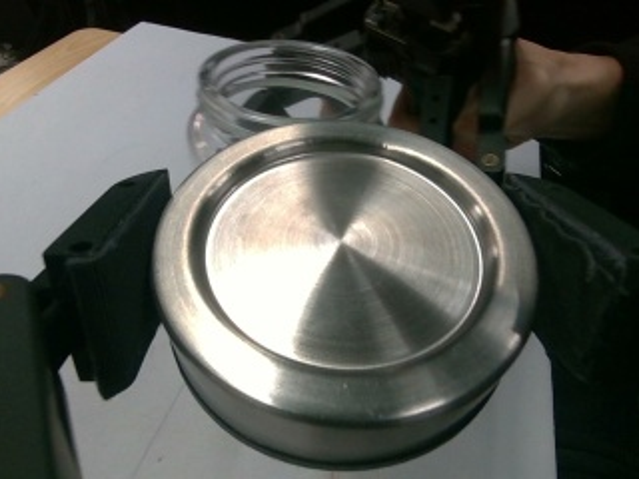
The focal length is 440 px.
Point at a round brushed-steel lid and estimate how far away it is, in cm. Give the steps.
Position in the image: (346, 270)
Opposite edges: (168, 330), (522, 225)
Size in the image = √((522 - 168)² + (330 - 225)²) = 369 px
Actual size ≈ 7.0 cm
Distance from the camera = focal length · actual size / size in the image = 440 · 7.0 / 369 = 8.3 cm
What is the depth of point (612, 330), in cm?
7.3
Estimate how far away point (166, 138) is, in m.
0.399
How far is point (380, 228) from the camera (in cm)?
8.6
